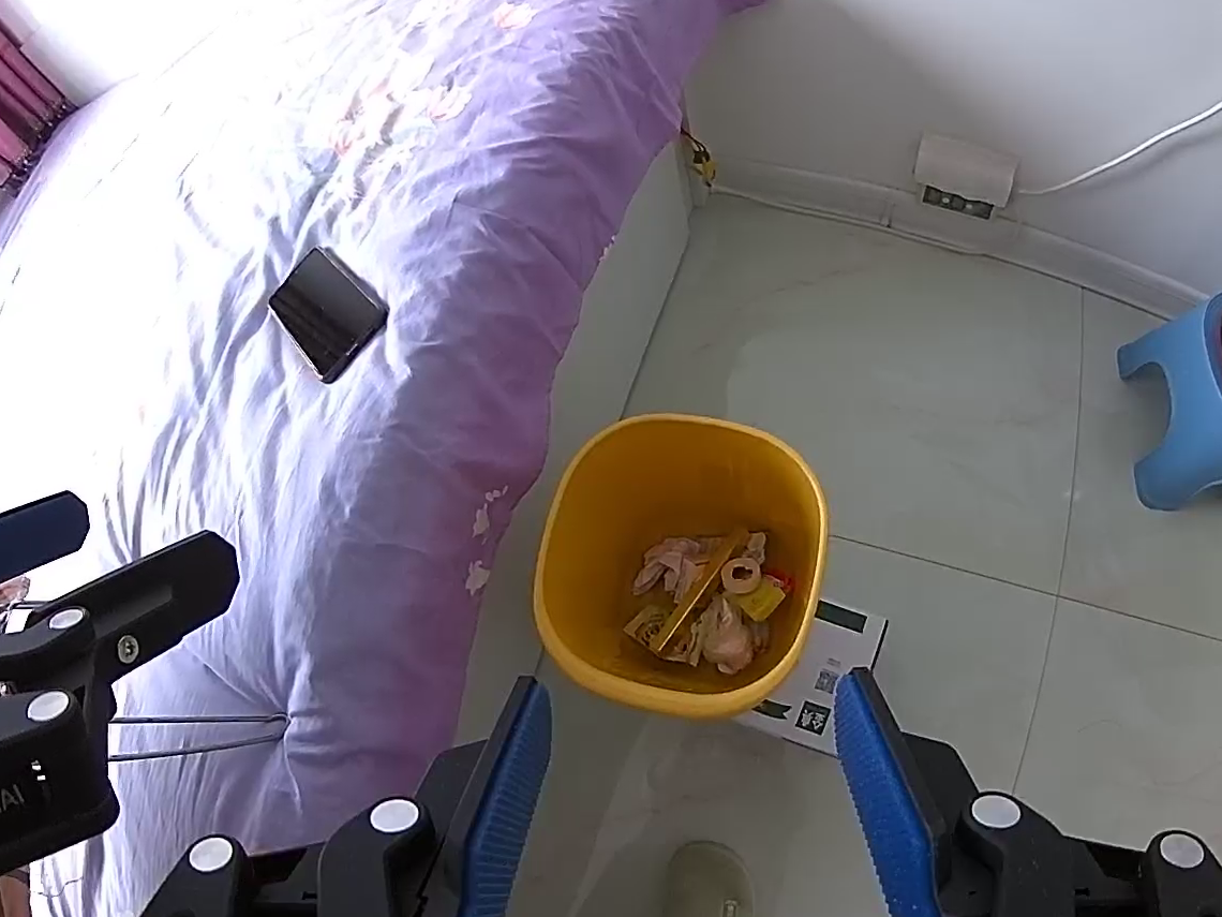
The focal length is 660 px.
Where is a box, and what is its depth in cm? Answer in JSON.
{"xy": [846, 639], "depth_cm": 68.2}
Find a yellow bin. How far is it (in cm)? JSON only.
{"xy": [649, 479], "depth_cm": 60.6}
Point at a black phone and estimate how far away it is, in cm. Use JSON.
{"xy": [327, 306], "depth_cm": 46.9}
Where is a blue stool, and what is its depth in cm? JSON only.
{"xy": [1221, 441], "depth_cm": 64.1}
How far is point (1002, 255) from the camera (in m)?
0.939
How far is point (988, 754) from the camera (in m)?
0.758
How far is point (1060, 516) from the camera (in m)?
0.831
